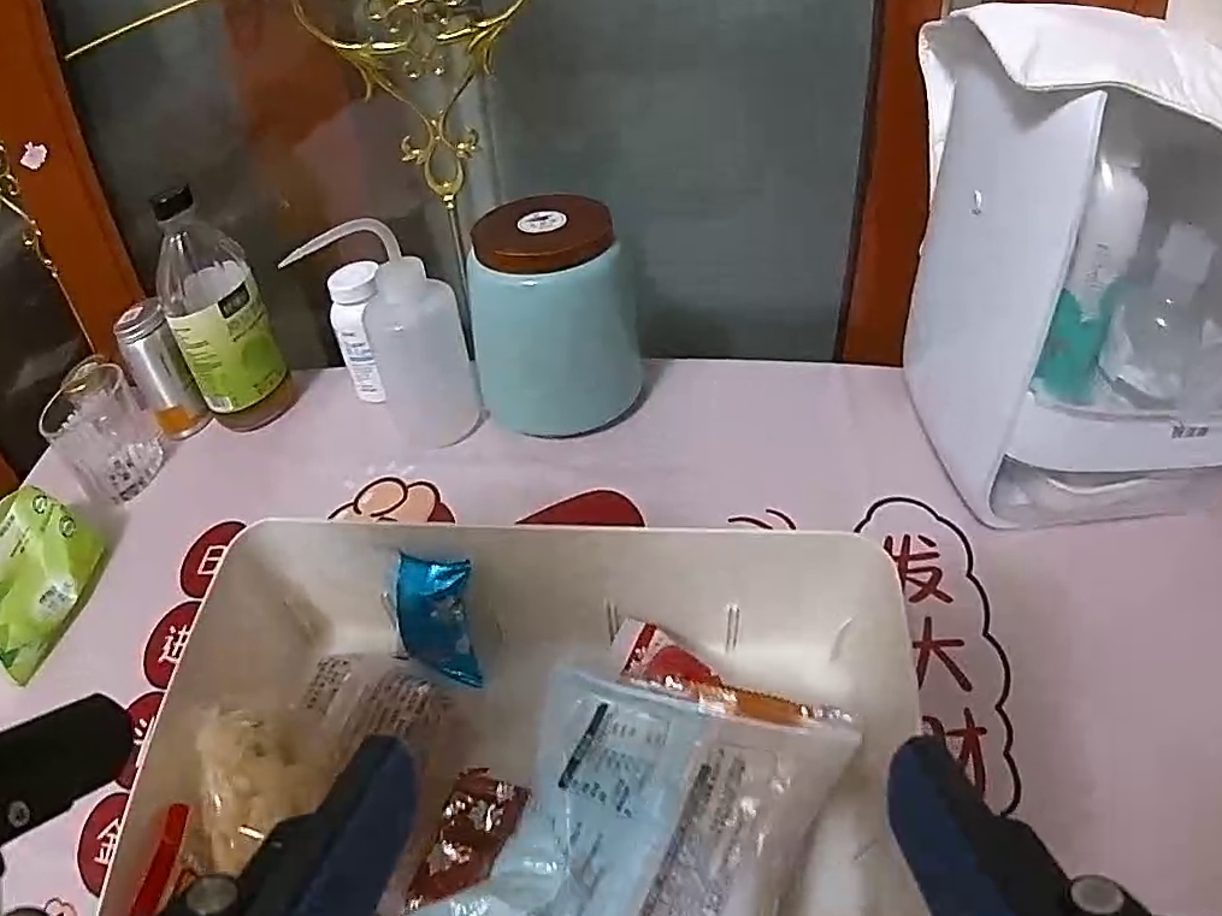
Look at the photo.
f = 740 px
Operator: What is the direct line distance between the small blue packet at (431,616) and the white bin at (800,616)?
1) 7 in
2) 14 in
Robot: 1
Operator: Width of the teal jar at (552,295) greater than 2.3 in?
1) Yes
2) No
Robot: 1
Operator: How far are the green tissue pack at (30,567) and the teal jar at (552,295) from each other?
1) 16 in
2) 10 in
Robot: 1
